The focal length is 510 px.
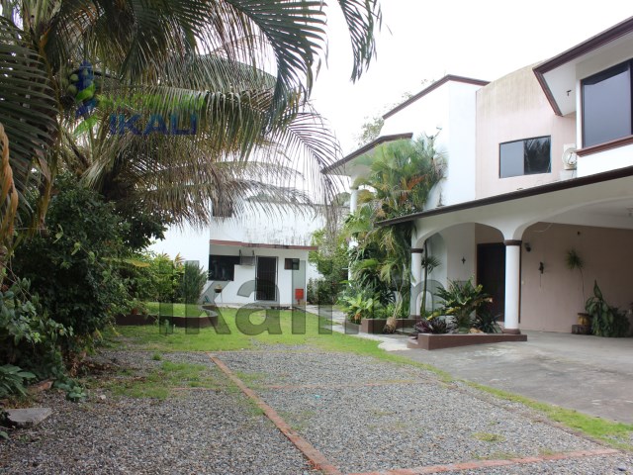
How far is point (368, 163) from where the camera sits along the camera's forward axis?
51.3 feet

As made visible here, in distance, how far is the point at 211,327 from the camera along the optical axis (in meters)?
13.9

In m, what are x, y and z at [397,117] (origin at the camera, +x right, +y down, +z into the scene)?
(2.94, -4.38, 18.50)

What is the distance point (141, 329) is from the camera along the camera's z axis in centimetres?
1279

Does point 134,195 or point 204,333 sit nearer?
point 134,195

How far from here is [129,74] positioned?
4801 mm

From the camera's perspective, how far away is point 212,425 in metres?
5.09

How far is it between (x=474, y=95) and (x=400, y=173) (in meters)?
3.52

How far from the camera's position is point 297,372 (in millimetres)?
8070

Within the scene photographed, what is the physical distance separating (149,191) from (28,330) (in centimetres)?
560

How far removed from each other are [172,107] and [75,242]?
2200 millimetres

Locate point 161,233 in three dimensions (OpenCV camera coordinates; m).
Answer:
(-3.20, -0.09, 10.51)

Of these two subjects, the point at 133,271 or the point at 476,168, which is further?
the point at 476,168

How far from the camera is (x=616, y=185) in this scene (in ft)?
29.5

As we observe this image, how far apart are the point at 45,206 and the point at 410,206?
12722 millimetres

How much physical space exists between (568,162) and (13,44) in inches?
490

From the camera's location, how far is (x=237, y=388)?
6766 mm

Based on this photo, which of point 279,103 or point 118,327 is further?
point 118,327

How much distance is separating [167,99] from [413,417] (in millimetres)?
4394

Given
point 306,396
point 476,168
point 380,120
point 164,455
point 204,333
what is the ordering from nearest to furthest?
point 164,455 → point 306,396 → point 204,333 → point 476,168 → point 380,120

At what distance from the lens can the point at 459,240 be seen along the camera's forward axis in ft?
49.6

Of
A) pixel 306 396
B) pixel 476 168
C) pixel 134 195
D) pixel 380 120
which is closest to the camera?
pixel 306 396

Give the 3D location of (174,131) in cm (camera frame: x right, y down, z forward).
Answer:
(-181, -136, 648)
